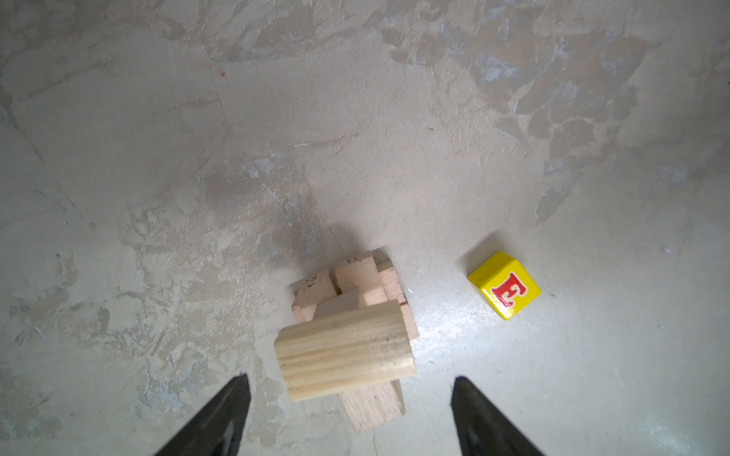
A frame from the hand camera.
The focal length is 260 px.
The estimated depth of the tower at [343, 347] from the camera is 11 centimetres.
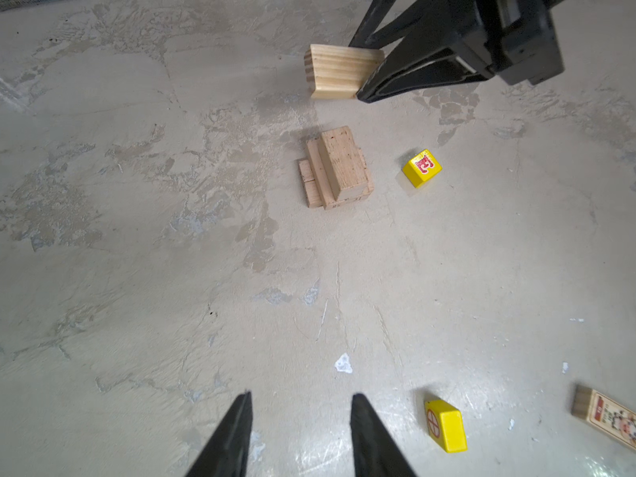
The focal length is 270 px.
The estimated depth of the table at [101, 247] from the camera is 28 centimetres.
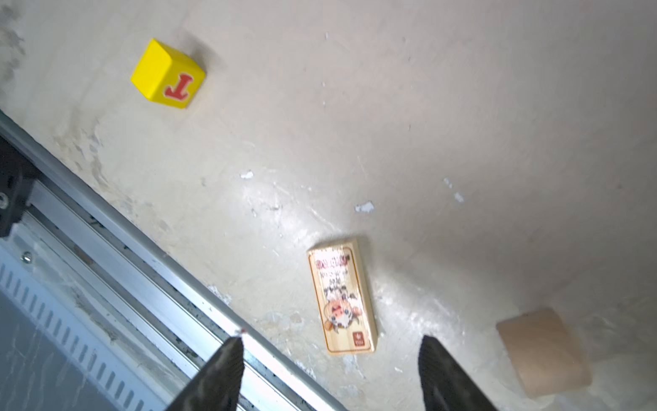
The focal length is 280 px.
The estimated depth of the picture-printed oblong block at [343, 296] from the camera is 16 centimetres.
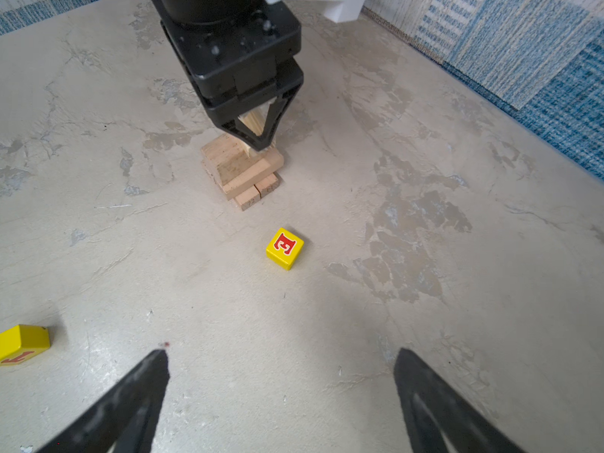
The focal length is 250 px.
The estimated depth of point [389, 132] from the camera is 35 centimetres.
